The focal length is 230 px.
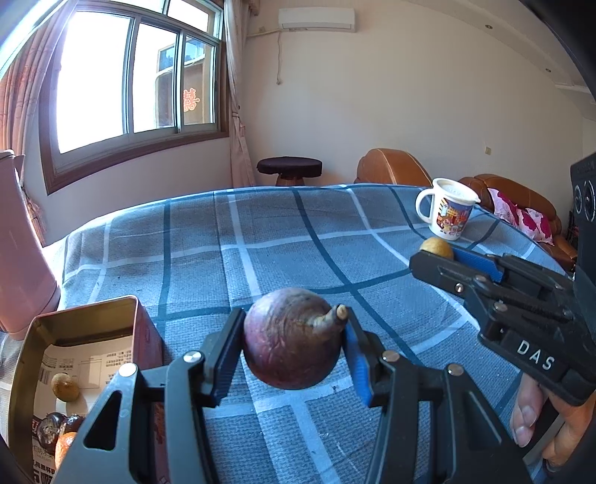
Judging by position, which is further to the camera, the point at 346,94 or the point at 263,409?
the point at 346,94

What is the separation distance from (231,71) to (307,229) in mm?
2201

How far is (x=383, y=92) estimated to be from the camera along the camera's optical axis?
5.785 feet

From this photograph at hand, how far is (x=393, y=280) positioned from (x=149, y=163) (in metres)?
1.45

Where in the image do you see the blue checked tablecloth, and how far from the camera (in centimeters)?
[261,239], 31.6 centimeters

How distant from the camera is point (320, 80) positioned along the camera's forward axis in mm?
1830

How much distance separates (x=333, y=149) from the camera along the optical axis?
7.278ft

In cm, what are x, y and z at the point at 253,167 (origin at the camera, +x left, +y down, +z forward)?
(43.0, -97.9, 240.8)

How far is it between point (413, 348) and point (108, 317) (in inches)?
11.03

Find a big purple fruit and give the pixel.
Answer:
(292, 338)

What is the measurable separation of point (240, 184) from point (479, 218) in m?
2.26

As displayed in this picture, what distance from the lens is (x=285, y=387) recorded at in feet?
0.30

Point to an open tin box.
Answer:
(80, 313)

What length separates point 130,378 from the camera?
57 millimetres

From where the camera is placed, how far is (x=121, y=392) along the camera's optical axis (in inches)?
1.97

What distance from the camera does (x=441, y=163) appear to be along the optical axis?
1992 millimetres

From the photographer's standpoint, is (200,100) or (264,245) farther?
(200,100)

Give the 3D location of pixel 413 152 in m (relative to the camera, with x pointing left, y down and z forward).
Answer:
(-1.319, -1.109, 2.021)

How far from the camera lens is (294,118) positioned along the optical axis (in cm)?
210.8
